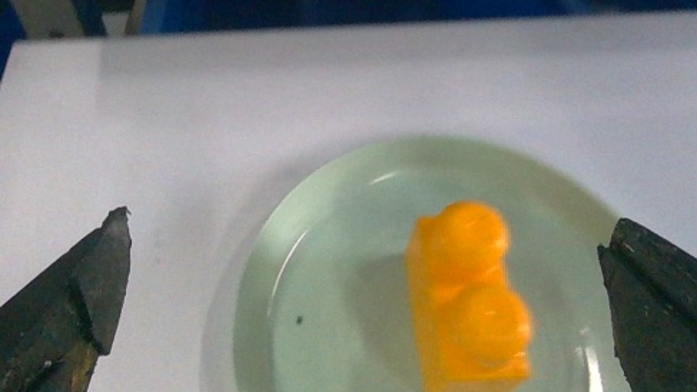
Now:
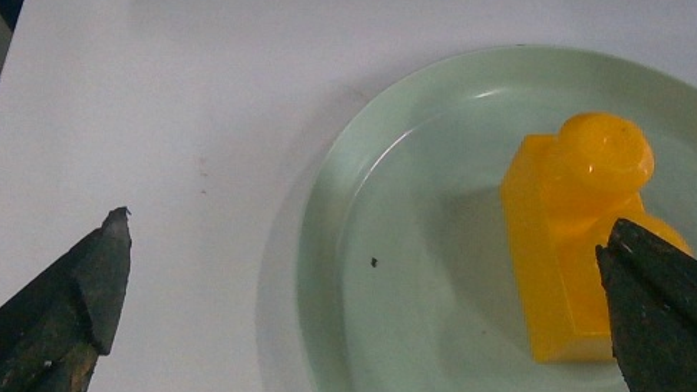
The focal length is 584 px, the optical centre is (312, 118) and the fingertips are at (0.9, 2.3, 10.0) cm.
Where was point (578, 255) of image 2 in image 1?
[455, 313]
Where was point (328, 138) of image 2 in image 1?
[265, 212]
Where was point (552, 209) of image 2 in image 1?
[437, 275]
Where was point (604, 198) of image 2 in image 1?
[473, 268]
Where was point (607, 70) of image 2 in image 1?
[494, 156]
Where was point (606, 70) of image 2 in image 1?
[493, 156]
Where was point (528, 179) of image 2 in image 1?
[420, 251]
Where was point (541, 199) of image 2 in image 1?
[428, 268]
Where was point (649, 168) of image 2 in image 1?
[505, 245]
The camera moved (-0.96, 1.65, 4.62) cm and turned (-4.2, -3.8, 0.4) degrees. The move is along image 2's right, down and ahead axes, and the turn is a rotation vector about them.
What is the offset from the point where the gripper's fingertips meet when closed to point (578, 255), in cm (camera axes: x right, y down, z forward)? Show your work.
Match in image 1: (455, 313)
Lens distortion: small
With the camera's turn undone = (455, 313) rotated by (4.2, 3.8, -0.4) degrees = (494, 268)
Parallax in x = 494 - 578 = -84 px
Pixels from centre = 494 - 312 = 182 px
Depth = (focal length * move right - pixels from centre * move ahead) / parallax = (584 * (-0.96) - 182 * 4.62) / (-84) = (-560.64 - 840.84) / (-84) = -1401.48 / (-84) = 16.7 cm
Right of the camera = (x - centre x) * depth / focal length = (578 - 312) * 16.7 / 584 = 7.6 cm
Down from the camera = (y - centre y) * depth / focal length = (255 - 118) * 16.7 / 584 = 3.9 cm
From the fingertips = (right, down, depth) - fingertips = (7.6, 3.9, 16.7) - (0.9, 2.3, 10.0) = (6.7, 1.6, 6.7) cm
Between the fingers? no
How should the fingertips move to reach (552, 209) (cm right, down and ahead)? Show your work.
Match in image 1: (437, 275)
Lens distortion: small
With the camera's turn undone = (437, 275) rotated by (4.2, 3.8, -0.4) degrees = (477, 231)
Parallax in x = 477 - 552 = -75 px
Pixels from centre = 477 - 312 = 165 px
Depth = (focal length * move right - pixels from centre * move ahead) / parallax = (584 * (-0.96) - 165 * 4.62) / (-75) = (-560.64 - 762.3) / (-75) = -1322.94 / (-75) = 17.6 cm
Right of the camera = (x - centre x) * depth / focal length = (552 - 312) * 17.6 / 584 = 7.2 cm
Down from the camera = (y - centre y) * depth / focal length = (209 - 118) * 17.6 / 584 = 2.7 cm
From the fingertips = (right, down, depth) - fingertips = (7.2, 2.7, 17.6) - (0.9, 2.3, 10.0) = (6.3, 0.4, 7.6) cm
Between the fingers? no
